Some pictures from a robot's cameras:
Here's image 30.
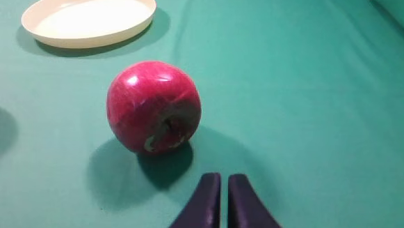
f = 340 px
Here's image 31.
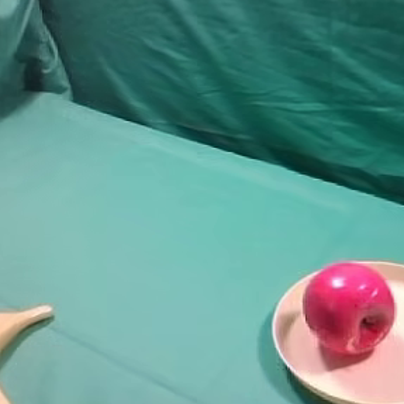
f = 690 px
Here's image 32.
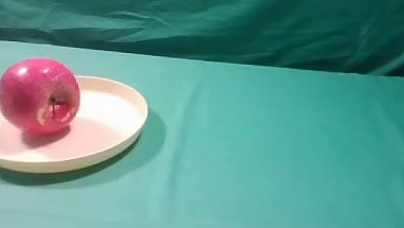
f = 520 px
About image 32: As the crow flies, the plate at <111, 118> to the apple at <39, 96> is 98mm.
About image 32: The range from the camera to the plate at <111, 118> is 604mm.
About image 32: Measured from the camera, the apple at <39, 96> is 521mm away.
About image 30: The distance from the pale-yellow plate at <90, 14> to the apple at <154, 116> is 336mm.
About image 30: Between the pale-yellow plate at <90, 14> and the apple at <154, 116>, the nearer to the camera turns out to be the apple.
